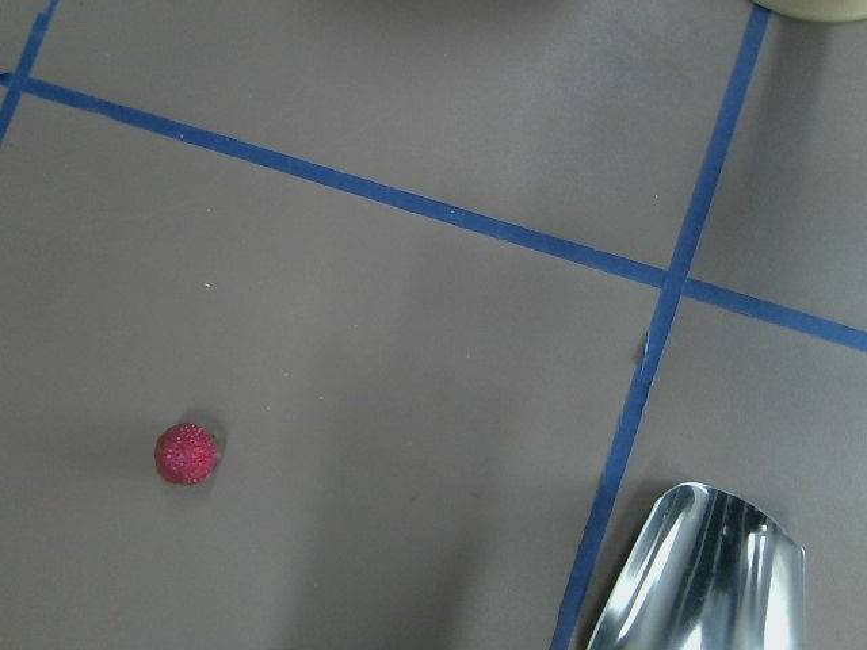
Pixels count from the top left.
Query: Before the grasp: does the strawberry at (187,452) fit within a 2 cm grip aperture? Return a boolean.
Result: False
